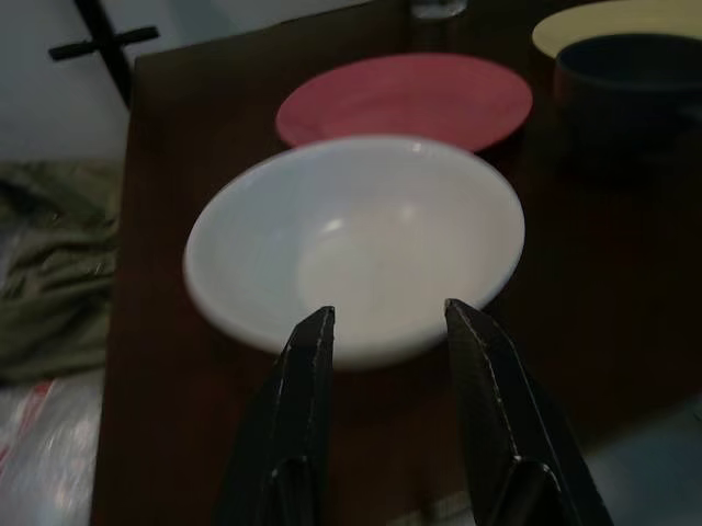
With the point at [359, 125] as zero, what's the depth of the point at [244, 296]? -0.179 m
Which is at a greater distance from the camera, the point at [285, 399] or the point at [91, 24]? the point at [91, 24]
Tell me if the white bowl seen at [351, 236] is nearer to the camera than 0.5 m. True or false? true
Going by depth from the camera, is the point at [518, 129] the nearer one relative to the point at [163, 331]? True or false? false
